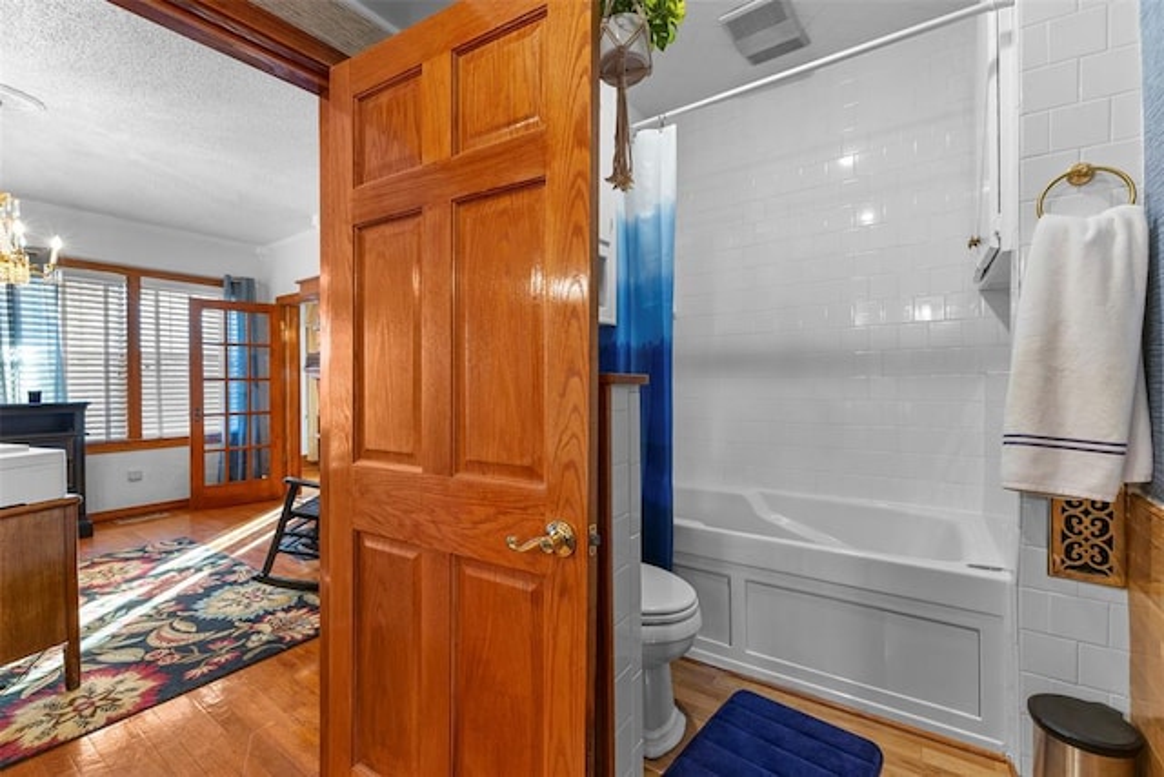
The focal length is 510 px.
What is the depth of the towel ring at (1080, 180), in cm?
126.3
